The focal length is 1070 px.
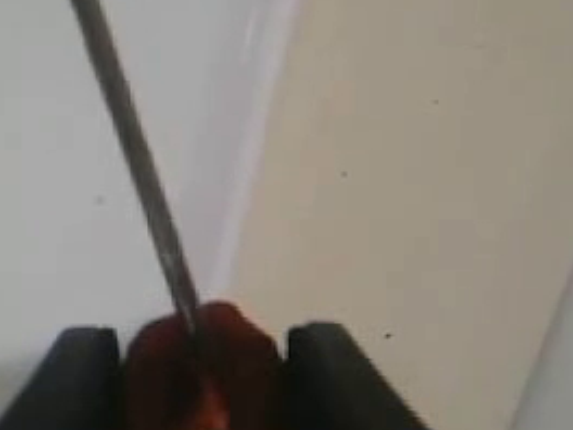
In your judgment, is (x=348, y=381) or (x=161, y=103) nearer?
(x=348, y=381)

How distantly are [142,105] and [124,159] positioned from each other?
0.014 meters

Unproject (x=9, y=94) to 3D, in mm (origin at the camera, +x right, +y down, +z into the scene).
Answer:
(-60, -26, 226)

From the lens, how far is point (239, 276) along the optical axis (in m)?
0.306

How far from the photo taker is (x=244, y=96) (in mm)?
270

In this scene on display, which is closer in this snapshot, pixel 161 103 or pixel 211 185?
pixel 161 103

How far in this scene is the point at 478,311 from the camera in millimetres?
399

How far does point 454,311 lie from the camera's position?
1.274ft

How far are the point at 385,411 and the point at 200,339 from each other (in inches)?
0.95

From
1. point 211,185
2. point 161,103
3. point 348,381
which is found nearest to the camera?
point 348,381

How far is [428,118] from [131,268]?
0.354 ft

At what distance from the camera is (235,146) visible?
0.277 meters

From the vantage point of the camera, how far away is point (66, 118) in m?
0.239

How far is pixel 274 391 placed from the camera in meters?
0.115

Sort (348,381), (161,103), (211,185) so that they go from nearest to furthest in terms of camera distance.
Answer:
(348,381) → (161,103) → (211,185)

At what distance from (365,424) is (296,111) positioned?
7.86 inches

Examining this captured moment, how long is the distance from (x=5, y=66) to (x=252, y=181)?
8.5cm

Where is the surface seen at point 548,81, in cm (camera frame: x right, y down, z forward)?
(8.6, -4.4, 36.0)

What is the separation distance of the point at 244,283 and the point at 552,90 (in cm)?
13.0

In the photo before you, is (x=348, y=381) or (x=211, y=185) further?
(x=211, y=185)

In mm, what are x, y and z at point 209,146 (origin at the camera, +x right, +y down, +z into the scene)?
(-20, -17, 272)

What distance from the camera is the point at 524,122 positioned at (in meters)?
0.362

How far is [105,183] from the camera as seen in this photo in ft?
0.838
